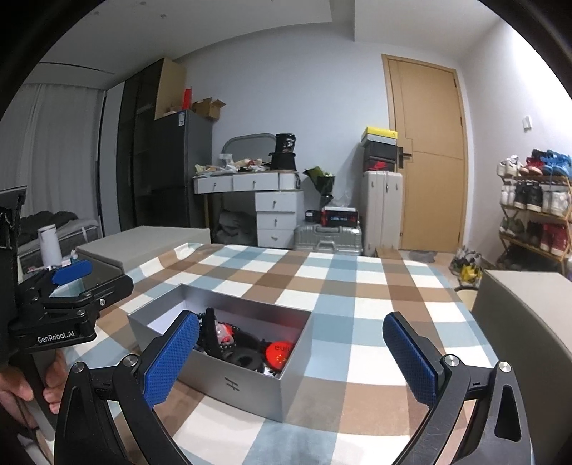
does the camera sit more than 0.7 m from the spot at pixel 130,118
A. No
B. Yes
B. Yes
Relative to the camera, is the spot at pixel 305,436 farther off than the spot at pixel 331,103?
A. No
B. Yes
A. No
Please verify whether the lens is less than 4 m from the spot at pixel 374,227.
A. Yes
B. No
A. Yes
